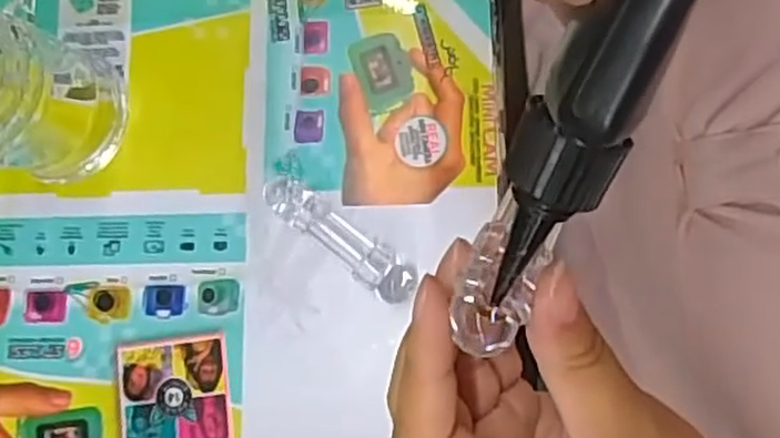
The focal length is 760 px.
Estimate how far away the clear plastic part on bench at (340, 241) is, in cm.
41.1
